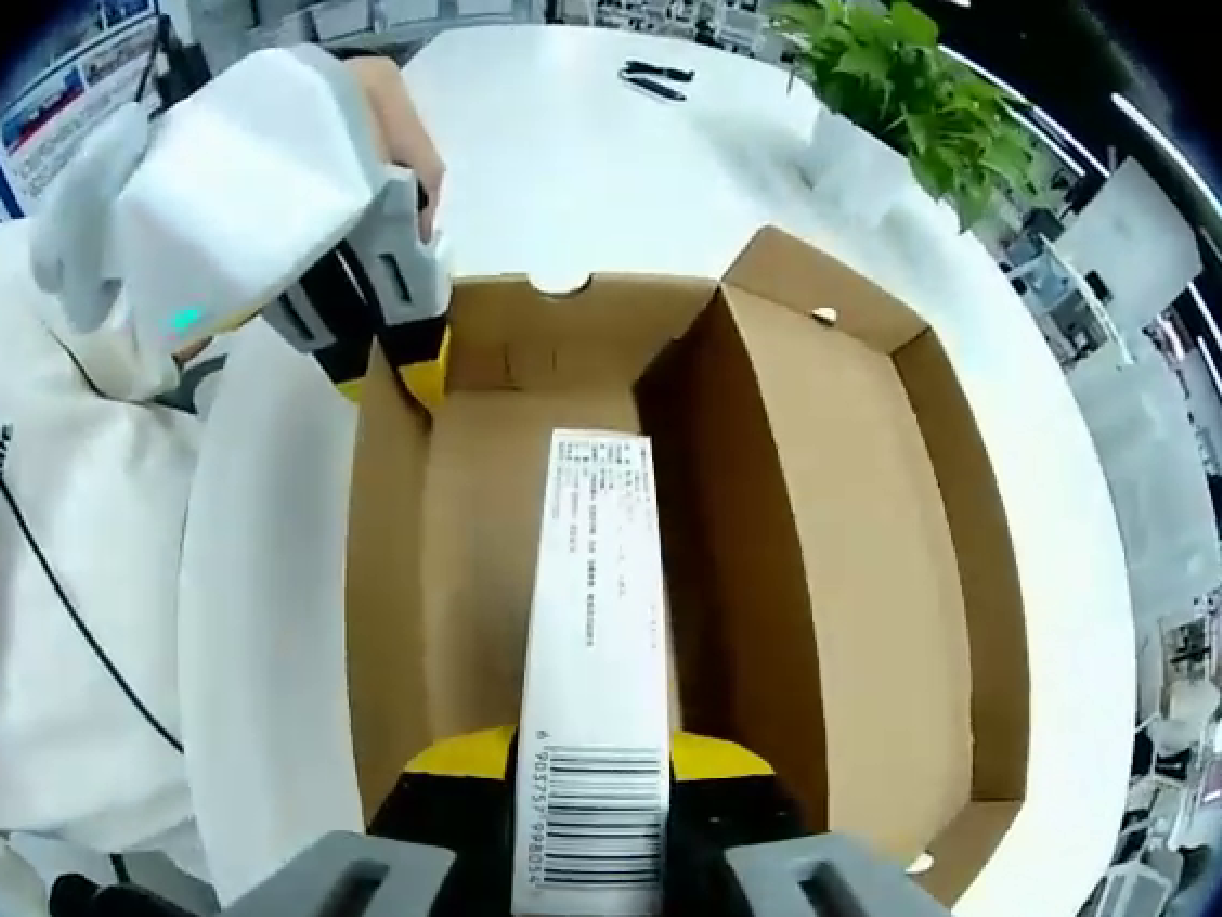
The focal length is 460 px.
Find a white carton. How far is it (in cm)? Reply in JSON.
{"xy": [594, 729], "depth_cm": 7.7}
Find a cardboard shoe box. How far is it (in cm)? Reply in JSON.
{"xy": [846, 638], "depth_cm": 14.5}
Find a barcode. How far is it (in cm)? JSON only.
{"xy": [605, 816], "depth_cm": 6.9}
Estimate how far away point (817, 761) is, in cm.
13.0
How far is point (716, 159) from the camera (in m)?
0.408
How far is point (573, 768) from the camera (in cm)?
7.4
